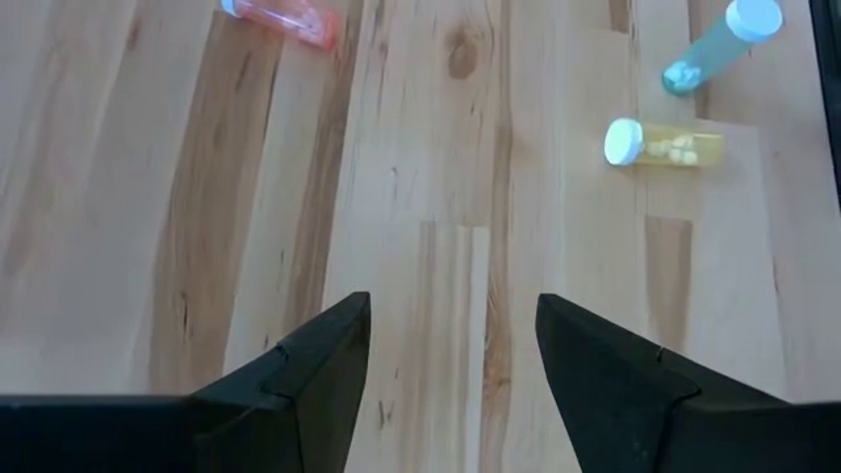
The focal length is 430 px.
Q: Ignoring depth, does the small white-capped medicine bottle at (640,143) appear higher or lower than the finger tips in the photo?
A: higher
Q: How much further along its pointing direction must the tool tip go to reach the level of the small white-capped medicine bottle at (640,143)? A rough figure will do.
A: 14 centimeters
